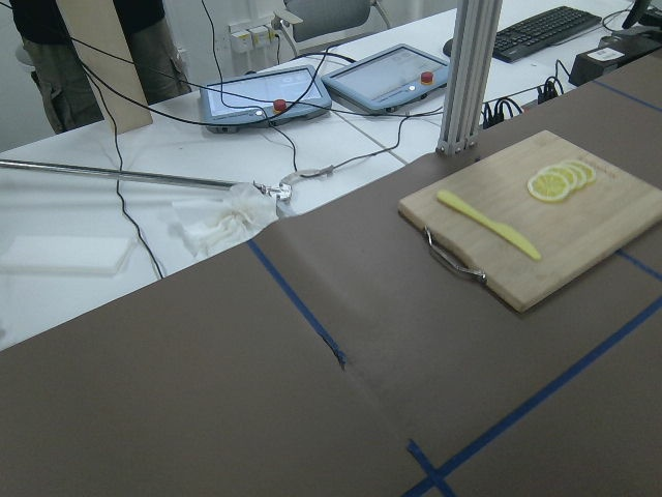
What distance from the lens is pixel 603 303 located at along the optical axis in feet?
1.953

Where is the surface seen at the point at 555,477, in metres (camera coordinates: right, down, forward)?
(0.204, 0.206, 0.436)

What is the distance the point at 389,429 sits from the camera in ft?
1.548

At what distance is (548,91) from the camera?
1.134 m

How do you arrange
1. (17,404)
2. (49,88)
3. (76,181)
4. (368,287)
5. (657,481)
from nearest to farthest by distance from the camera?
1. (657,481)
2. (17,404)
3. (368,287)
4. (76,181)
5. (49,88)

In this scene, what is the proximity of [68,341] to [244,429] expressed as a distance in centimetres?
24.0

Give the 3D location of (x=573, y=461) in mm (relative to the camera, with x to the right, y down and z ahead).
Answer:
(226, 196, 448)

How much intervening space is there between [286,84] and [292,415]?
943 millimetres

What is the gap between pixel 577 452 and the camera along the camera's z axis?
454 mm

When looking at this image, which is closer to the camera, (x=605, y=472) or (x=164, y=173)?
(x=605, y=472)

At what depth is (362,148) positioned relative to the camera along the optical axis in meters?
1.060

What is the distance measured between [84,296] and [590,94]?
1045mm

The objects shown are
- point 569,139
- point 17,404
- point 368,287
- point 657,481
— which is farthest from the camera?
point 569,139

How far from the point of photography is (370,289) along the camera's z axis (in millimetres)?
613

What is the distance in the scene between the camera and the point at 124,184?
96.3 cm

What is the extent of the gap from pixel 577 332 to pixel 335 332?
28.3 centimetres

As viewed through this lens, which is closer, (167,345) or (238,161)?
(167,345)

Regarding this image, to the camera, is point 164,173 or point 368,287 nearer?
point 368,287

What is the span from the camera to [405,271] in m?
0.636

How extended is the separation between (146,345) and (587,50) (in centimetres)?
145.8

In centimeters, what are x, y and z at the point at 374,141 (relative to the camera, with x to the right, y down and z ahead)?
(9.7, -24.5, 107.3)

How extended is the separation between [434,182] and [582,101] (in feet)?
1.536

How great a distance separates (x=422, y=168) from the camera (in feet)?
2.715
